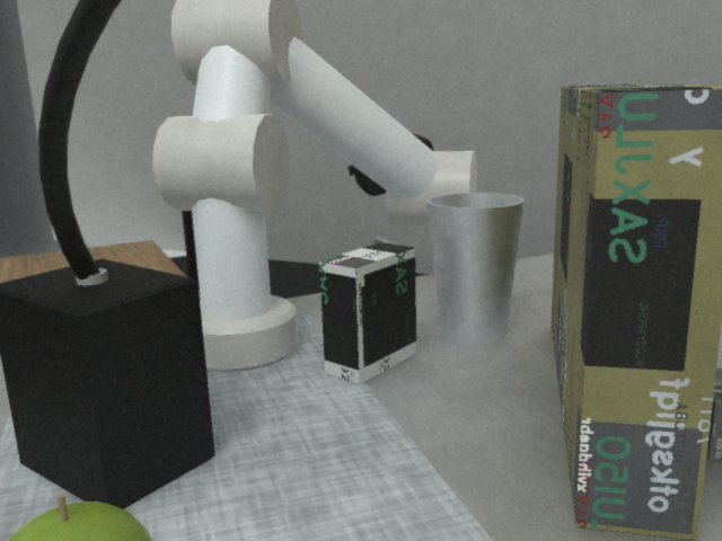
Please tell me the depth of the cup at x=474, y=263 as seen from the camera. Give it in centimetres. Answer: It's about 52.3cm away.
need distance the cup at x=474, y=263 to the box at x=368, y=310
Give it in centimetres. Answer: Estimated: 10.1cm.
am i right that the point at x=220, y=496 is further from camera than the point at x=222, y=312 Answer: no
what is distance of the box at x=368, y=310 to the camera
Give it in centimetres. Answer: Around 47.5cm.
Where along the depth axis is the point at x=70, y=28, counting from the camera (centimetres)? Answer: The camera is 25.0cm from the point at x=70, y=28.
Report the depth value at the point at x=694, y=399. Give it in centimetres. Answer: Estimated at 29.1cm.
